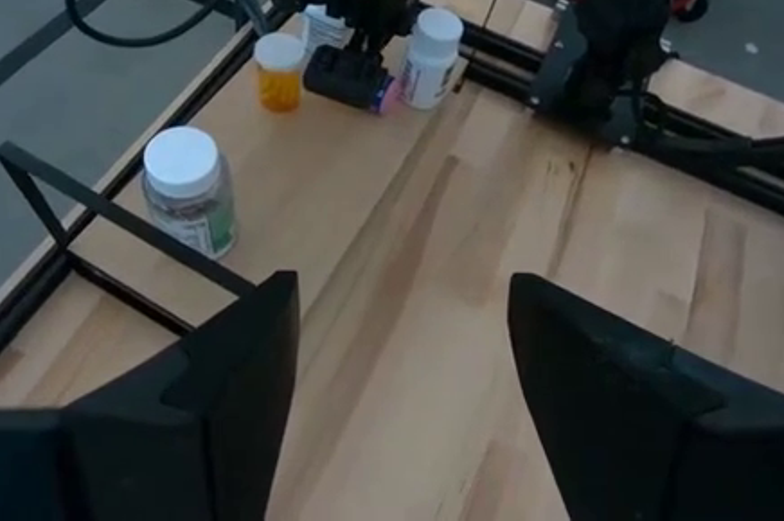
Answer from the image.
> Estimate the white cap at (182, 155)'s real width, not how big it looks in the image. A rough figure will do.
Around 5 cm, I'd say.
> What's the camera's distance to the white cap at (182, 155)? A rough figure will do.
Around 40 cm.
